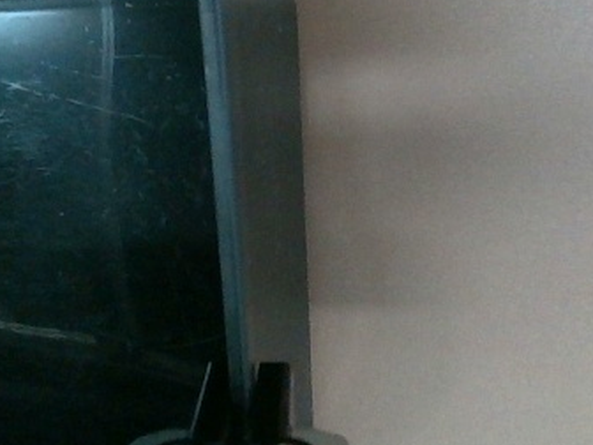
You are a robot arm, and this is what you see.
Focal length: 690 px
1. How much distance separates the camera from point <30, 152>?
248 millimeters
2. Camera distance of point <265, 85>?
168 millimeters
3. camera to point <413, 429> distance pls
274 millimeters
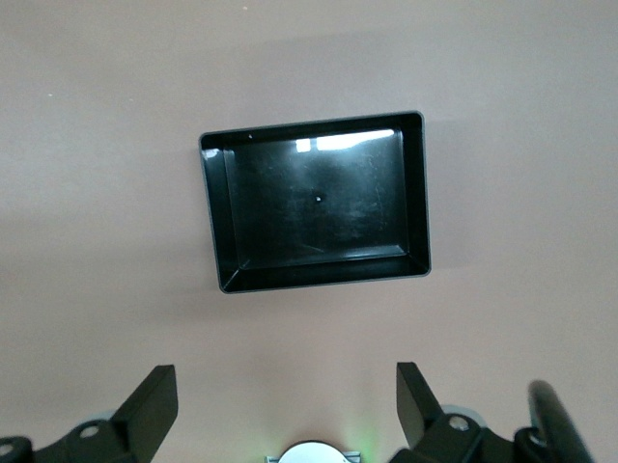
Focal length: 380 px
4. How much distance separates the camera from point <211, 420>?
727 millimeters
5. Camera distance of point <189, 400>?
721 millimeters
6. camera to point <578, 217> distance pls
627 millimeters
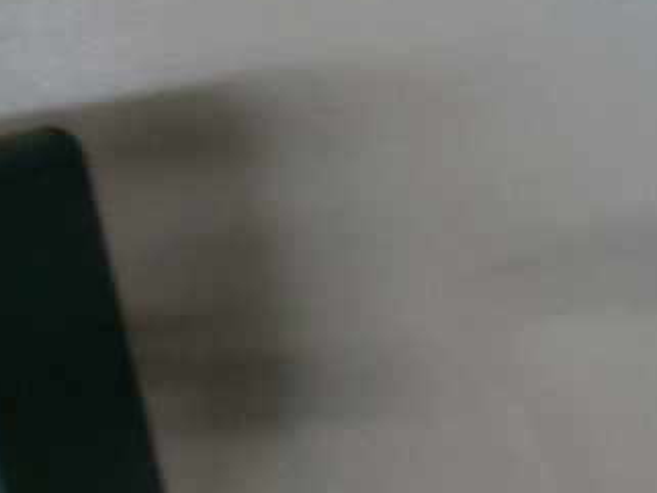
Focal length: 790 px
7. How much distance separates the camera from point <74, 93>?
280 millimeters
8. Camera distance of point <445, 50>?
253 millimeters
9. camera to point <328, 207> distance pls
276 millimeters
